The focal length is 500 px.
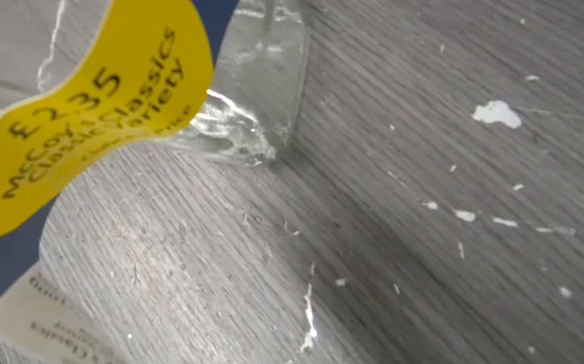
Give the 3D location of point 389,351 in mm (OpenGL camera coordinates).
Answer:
(24, -43, -160)

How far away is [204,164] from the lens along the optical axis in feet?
0.59

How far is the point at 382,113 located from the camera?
168mm

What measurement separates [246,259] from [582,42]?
0.11 m

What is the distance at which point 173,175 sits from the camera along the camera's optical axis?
0.601 feet

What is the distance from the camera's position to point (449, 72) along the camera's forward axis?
6.52 inches

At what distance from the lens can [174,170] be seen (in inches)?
7.24

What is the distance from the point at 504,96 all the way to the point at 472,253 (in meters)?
0.04

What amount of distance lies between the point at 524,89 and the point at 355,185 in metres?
0.05

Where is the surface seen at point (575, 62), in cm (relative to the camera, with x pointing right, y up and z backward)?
(7.3, 3.2, -15.9)

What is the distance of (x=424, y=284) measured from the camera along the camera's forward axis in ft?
0.53

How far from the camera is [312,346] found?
0.540 ft

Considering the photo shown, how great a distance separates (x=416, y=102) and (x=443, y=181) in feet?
0.08

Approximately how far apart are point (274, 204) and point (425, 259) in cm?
4.6

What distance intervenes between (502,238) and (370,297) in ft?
0.12

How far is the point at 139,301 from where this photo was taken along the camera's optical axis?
0.591 ft

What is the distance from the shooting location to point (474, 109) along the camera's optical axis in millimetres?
163

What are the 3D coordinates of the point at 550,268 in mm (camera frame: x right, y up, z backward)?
(62, -19, -154)

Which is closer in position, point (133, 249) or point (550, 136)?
point (550, 136)
